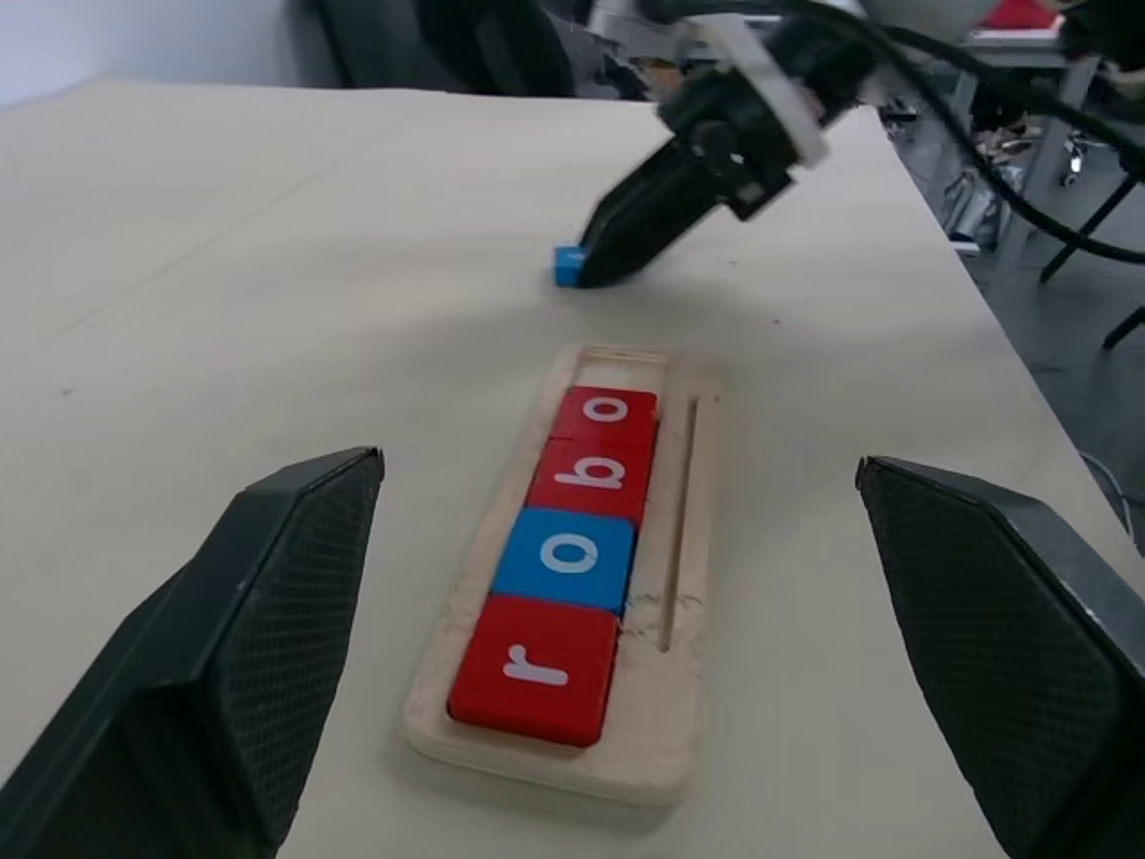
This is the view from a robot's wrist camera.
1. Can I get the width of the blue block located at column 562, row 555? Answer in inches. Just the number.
1.1
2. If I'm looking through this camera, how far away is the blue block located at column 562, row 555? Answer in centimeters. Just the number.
16.5
